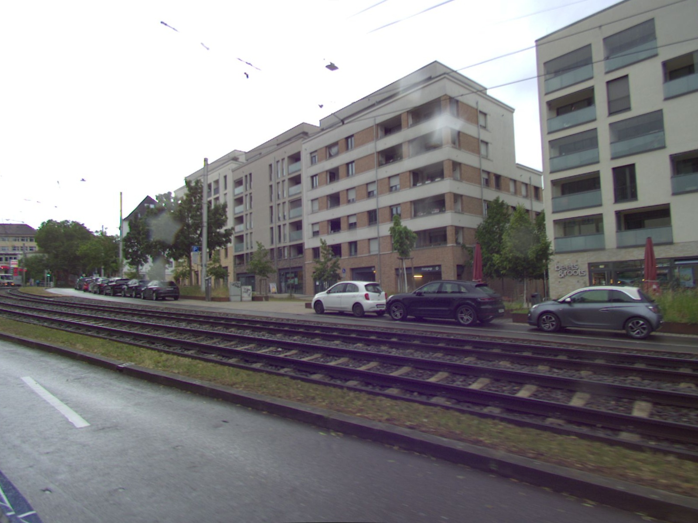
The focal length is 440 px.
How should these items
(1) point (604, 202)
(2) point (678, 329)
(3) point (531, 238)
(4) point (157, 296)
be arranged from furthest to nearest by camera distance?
(4) point (157, 296) > (1) point (604, 202) > (3) point (531, 238) > (2) point (678, 329)

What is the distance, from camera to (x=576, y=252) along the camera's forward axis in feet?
100

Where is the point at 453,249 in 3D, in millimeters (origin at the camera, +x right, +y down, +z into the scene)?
(9026, -992, 37894)

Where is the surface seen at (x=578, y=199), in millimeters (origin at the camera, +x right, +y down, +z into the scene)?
(15775, -4154, 30397)

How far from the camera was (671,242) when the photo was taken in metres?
26.6

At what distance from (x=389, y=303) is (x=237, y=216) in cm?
5379

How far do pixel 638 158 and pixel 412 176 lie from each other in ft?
61.3

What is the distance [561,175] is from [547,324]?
831 inches

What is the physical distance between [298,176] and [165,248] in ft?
74.1

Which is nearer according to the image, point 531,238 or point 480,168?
point 531,238

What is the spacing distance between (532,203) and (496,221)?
1498cm

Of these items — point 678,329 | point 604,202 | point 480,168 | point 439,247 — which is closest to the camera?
point 678,329

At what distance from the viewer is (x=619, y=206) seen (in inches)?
1129

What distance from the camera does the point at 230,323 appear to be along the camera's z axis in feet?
49.4

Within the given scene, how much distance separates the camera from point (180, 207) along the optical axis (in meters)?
33.0

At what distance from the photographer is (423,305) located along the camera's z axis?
1625 cm

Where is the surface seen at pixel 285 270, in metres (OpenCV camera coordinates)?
(-8.33, 1.16, 56.91)

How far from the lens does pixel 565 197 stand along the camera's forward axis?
31092 millimetres

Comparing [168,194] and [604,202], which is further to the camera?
[168,194]

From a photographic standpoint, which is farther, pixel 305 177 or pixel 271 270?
pixel 305 177

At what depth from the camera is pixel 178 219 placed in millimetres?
33470

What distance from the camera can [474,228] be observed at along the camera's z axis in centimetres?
4042

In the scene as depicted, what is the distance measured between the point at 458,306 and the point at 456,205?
2586 centimetres
